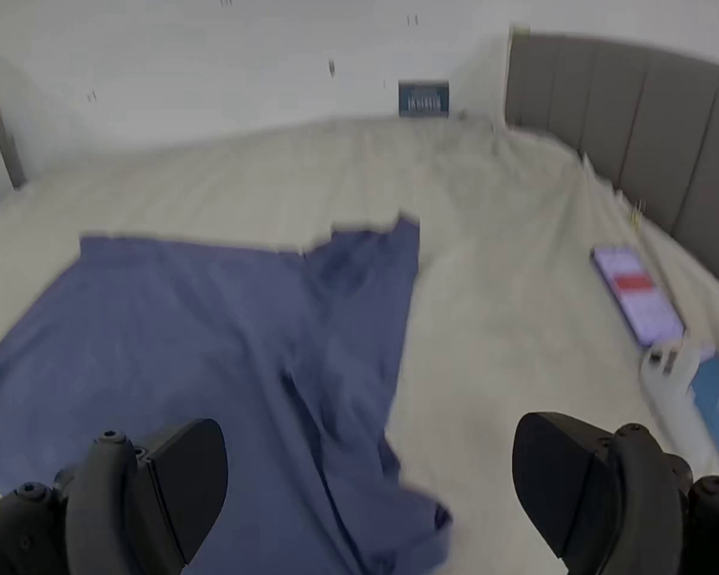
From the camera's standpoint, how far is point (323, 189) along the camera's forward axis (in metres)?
0.590

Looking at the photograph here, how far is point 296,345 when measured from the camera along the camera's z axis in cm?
33.8

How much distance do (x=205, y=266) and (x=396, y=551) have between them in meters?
0.400

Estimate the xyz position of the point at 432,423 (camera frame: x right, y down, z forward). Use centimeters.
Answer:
(6.1, 11.8, 27.2)

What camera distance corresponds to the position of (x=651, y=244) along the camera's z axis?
0.368 metres

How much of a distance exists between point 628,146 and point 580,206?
156 millimetres

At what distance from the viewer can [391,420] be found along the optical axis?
10.97 inches

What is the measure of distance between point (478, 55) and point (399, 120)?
15.44 inches

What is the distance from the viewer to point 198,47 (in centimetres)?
87.2

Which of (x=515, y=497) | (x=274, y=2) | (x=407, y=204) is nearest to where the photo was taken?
(x=515, y=497)

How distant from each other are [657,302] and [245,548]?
50.5cm

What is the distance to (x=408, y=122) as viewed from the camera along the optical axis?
3.018 feet

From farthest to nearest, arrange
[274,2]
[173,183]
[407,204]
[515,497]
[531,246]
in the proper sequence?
[274,2], [173,183], [407,204], [531,246], [515,497]

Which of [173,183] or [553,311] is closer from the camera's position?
[553,311]

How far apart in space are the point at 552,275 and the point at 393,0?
1003 mm

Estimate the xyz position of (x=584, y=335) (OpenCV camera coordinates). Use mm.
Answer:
(244, 56, 315)

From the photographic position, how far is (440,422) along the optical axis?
273 mm

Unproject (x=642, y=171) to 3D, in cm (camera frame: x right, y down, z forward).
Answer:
(46.9, -18.5, 40.7)

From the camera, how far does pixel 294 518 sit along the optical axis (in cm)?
21.3

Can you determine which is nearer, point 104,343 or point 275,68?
point 104,343

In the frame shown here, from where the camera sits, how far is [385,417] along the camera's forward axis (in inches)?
10.99

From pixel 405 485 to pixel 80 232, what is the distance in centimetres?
73.9

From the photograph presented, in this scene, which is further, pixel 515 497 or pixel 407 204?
pixel 407 204
